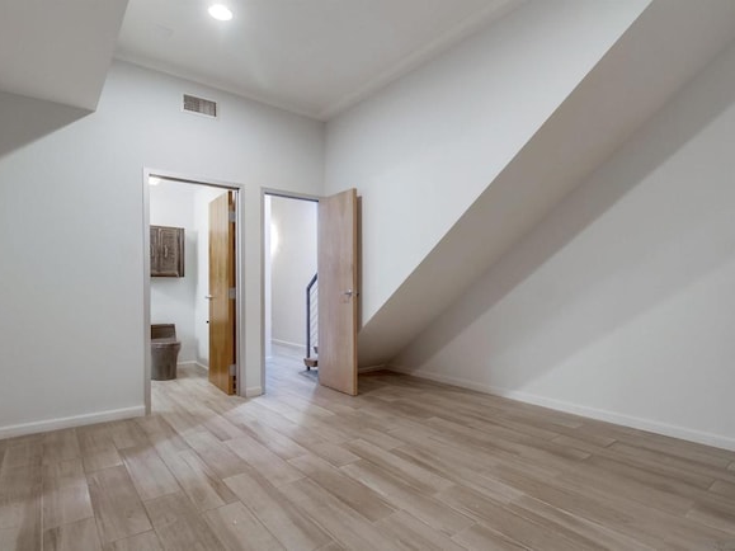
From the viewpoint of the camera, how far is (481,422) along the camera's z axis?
3302mm

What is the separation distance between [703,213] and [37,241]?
186 inches

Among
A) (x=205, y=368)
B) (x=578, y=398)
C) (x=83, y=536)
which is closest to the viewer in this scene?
(x=83, y=536)

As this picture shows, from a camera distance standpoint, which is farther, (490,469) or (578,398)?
(578,398)

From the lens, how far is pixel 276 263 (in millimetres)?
7308

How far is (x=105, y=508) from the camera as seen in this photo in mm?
2019

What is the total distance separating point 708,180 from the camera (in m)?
2.80

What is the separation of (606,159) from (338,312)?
2.72m

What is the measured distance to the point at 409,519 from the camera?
1936mm

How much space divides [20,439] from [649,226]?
15.6 feet

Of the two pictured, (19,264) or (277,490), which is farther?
(19,264)

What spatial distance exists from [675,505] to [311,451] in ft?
6.57

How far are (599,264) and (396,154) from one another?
1963 millimetres

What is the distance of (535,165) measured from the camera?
302 centimetres

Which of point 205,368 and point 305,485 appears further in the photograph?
point 205,368

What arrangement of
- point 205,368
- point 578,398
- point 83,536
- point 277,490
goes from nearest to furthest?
point 83,536
point 277,490
point 578,398
point 205,368

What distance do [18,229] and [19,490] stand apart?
1.80 metres

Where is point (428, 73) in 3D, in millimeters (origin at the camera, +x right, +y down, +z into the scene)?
(522, -1739, 3547)

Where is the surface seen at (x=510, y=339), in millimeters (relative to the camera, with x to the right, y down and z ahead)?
(1359, 608, 3933)

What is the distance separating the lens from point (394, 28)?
3095 millimetres

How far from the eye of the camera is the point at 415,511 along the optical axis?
2.01 meters

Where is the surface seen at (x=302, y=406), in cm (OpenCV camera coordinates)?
(-58, 118, 369)

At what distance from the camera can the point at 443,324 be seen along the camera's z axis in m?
4.56
